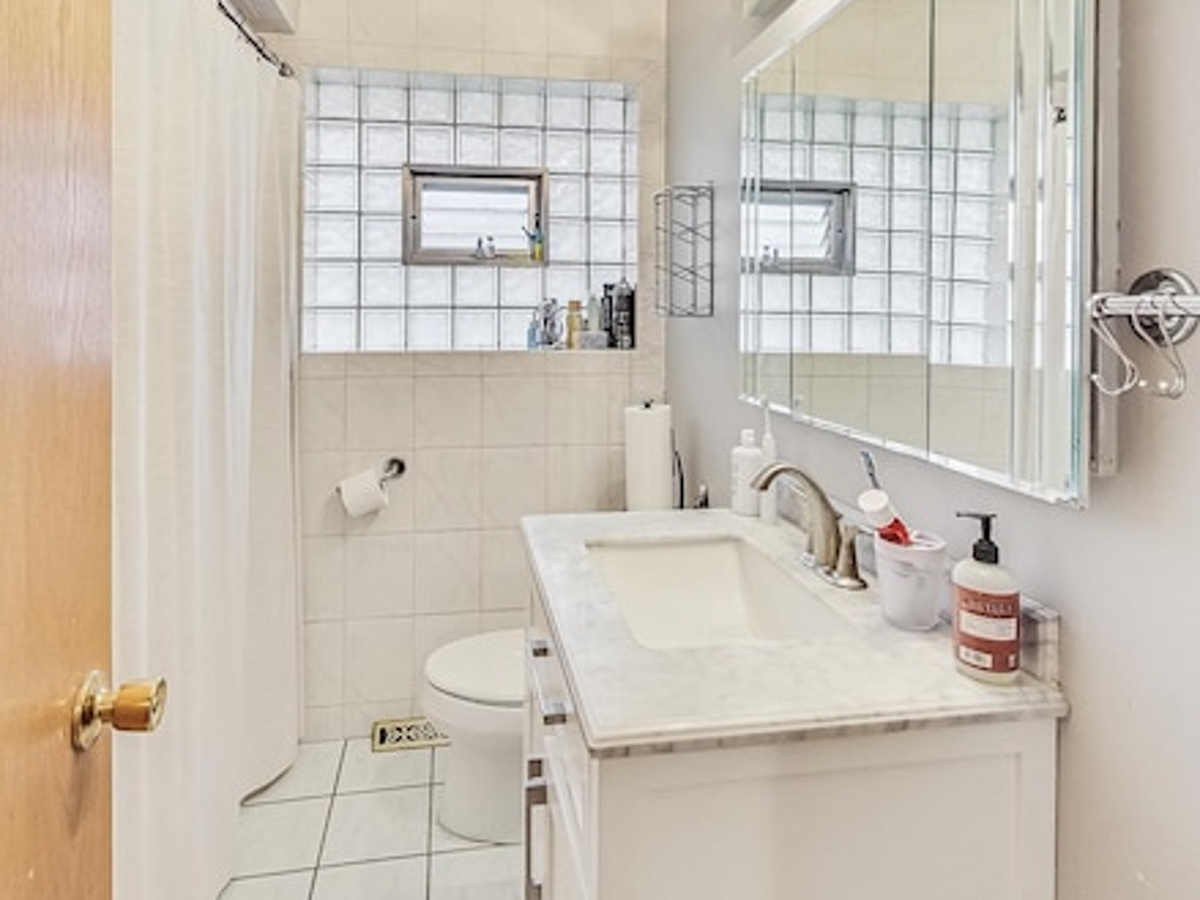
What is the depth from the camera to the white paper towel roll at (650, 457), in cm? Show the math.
Edges: (648, 404), (651, 511)
Actual size across the line of sight ≈ 30.5 cm
Size in the image = √((651 - 648)² + (511 - 404)²) = 107 px
Focal length ≈ 860 px
Depth = focal length × actual size / size in the image = 860 × 30.5 / 107 = 245.1 cm
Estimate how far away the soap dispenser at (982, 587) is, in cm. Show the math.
Edges: (984, 512), (988, 682)
Actual size across the line of sight ≈ 19.4 cm
Size in the image = √((988 - 984)² + (682 - 512)²) = 170 px
Depth = focal length × actual size / size in the image = 860 × 19.4 / 170 = 98.1 cm
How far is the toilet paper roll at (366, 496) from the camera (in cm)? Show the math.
Edges: (340, 502), (385, 488)
Actual size across the line of sight ≈ 14.0 cm
Size in the image = √((385 - 340)² + (502 - 488)²) = 47 px
Depth = focal length × actual size / size in the image = 860 × 14.0 / 47 = 256.2 cm
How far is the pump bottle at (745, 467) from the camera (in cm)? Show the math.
Edges: (747, 428), (747, 516)
Actual size across the line of sight ≈ 18.8 cm
Size in the image = 516 - 428 = 88 px
Depth = focal length × actual size / size in the image = 860 × 18.8 / 88 = 183.7 cm
